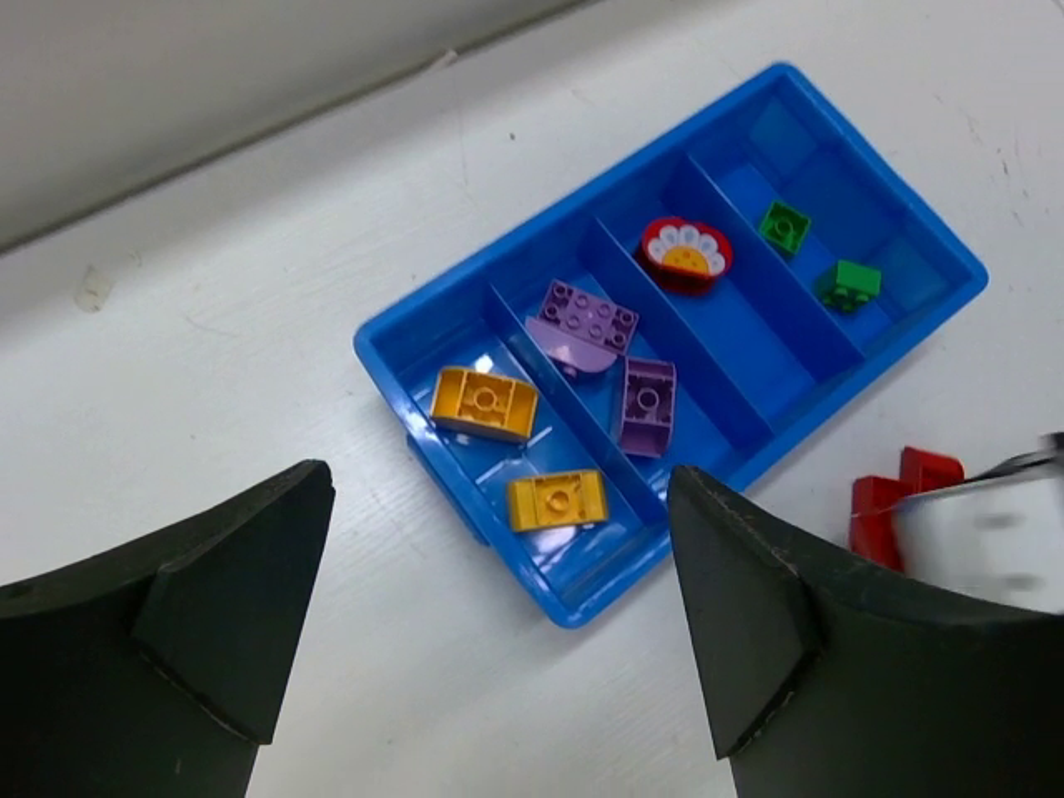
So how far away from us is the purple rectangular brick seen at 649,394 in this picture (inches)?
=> It's about 16.1in away.
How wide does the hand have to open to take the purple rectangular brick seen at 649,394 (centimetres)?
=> Probably around 3.2cm.
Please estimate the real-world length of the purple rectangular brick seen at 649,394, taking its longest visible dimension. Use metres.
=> I'd say 0.059m.
